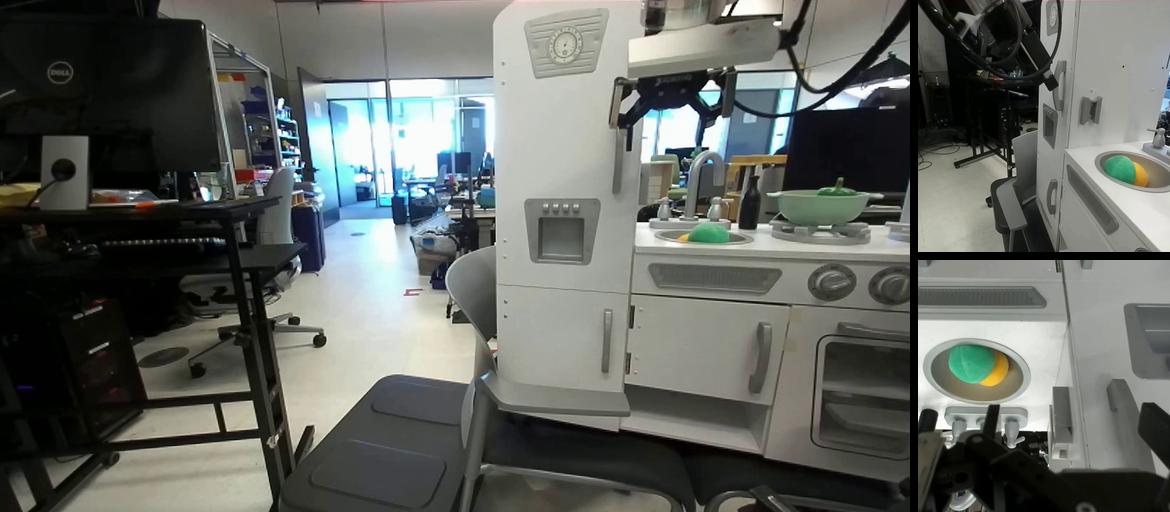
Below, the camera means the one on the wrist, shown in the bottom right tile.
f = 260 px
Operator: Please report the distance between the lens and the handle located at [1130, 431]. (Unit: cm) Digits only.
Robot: 20.5
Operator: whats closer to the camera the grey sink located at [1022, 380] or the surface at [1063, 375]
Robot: surface at [1063, 375]
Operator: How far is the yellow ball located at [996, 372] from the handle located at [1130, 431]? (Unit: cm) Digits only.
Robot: 24.6
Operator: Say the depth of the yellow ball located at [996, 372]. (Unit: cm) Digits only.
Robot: 39.8
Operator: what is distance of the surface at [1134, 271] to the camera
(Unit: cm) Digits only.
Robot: 38.9
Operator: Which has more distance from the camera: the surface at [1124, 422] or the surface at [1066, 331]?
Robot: surface at [1066, 331]
